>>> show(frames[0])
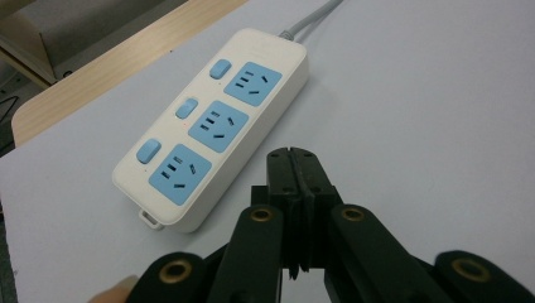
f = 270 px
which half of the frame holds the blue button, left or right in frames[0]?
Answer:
left
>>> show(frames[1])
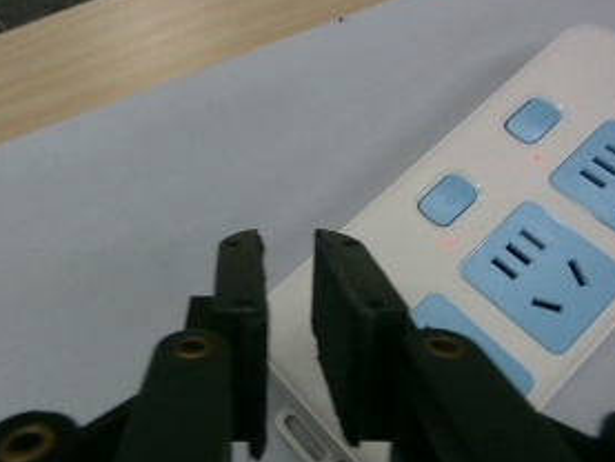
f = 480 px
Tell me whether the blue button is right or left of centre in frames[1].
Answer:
right
